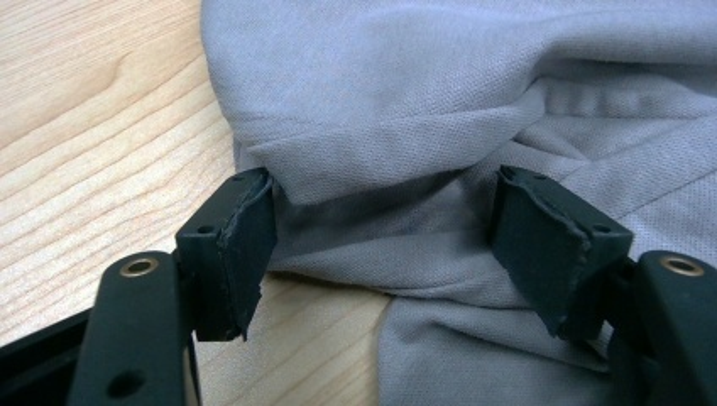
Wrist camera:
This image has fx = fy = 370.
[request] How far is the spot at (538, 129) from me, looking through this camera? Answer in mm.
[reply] Roughly 106 mm from the viewpoint.
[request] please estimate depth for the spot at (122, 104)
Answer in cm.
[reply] About 13.3 cm.
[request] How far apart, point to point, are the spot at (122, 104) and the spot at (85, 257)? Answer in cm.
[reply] That's roughly 5.9 cm.
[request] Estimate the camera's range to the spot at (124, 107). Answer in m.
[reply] About 0.132 m.
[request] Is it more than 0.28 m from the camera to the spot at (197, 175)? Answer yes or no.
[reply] No.
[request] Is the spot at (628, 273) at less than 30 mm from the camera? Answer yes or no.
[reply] No.
